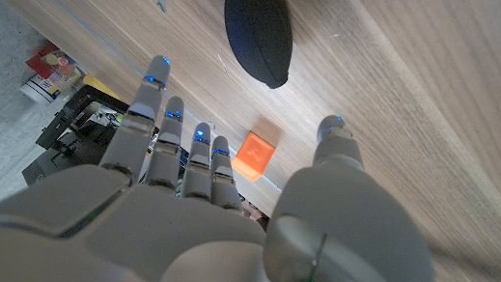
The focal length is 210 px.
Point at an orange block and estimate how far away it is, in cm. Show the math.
Pixel: (251, 160)
Opposite edges: (243, 175), (263, 140)
Size in the image = √((263 − 243)² + (175 − 140)²) = 40 px
True size ≈ 7.0 cm
Depth = focal length × true size ÷ size in the image = 210 × 7.0 ÷ 40 = 36.8 cm
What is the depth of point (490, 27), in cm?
13.0
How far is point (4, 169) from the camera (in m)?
1.18
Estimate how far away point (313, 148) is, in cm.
32.5
